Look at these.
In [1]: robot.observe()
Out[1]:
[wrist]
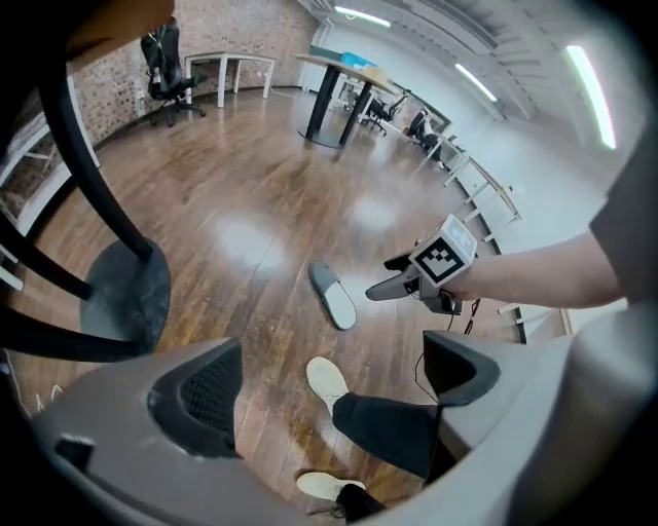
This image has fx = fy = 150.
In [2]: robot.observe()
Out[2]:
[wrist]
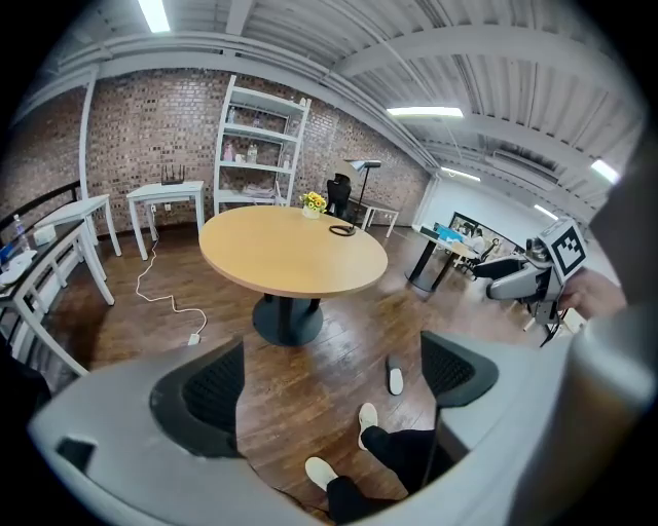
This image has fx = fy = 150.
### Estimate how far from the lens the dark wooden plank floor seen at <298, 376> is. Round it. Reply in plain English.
Depth: 87 centimeters.

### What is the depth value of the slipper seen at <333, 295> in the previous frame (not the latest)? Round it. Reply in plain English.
Around 66 centimeters.

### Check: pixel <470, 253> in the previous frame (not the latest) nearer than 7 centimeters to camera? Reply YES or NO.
NO

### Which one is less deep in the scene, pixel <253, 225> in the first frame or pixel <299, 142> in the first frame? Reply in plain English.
Pixel <253, 225> in the first frame is closest.

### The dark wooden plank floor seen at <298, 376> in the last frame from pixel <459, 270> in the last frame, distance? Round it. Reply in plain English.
roughly 456 centimeters

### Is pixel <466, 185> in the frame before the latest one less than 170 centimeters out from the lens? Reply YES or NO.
NO

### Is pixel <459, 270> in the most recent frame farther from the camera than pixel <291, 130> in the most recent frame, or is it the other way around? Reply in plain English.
Pixel <459, 270> in the most recent frame is more distant.

